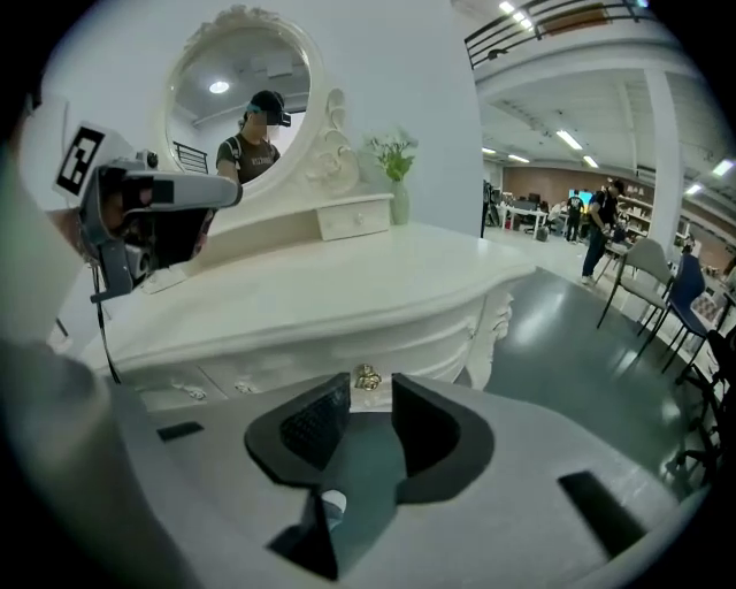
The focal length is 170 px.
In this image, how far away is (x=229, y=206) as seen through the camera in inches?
4.71

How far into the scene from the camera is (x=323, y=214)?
1.202 ft

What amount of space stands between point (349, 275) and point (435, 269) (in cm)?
10.9

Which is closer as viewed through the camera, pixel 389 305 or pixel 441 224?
pixel 389 305

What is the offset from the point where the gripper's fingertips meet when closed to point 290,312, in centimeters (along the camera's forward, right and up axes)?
(5.0, -7.0, 3.1)

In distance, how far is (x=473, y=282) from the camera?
0.170 m

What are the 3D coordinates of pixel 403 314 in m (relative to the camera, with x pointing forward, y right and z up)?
(0.148, 0.029, -0.022)

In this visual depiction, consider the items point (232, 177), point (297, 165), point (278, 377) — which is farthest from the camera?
point (297, 165)

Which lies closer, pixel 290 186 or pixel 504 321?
pixel 504 321

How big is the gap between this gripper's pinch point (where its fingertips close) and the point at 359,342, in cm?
6.2

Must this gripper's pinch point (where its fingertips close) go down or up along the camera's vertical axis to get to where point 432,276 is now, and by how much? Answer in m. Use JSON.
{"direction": "up", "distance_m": 0.068}

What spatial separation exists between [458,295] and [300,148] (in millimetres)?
510

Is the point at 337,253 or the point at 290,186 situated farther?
the point at 290,186

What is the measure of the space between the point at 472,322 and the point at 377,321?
15.1 centimetres

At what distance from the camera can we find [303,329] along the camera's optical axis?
0.138m

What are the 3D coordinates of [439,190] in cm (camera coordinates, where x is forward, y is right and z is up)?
(56.0, 25.7, 36.6)

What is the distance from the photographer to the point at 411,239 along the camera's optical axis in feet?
1.120

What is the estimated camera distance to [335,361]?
17.2 centimetres

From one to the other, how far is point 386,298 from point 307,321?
0.246 feet

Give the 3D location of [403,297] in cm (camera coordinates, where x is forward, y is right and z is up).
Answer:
(16.1, 3.1, -0.7)

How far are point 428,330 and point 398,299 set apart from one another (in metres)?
0.060

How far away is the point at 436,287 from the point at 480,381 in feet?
1.001

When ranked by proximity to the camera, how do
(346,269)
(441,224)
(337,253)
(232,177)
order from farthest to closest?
1. (441,224)
2. (337,253)
3. (346,269)
4. (232,177)

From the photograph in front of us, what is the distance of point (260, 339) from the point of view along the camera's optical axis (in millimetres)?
133

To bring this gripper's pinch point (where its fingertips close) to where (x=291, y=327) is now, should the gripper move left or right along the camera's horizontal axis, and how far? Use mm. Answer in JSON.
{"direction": "left", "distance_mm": 60}

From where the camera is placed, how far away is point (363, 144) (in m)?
0.403

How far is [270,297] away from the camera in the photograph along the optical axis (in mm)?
187
